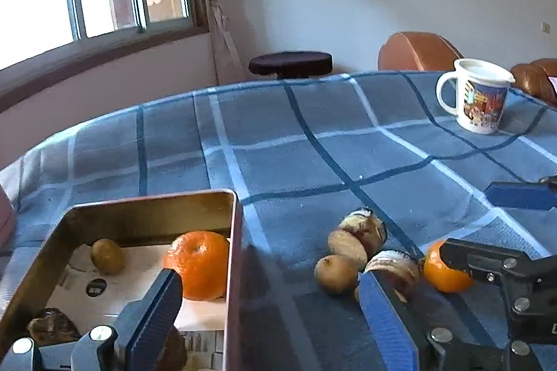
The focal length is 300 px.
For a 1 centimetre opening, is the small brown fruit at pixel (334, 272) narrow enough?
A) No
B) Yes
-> A) No
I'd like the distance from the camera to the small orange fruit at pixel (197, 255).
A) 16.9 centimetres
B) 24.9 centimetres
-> A) 16.9 centimetres
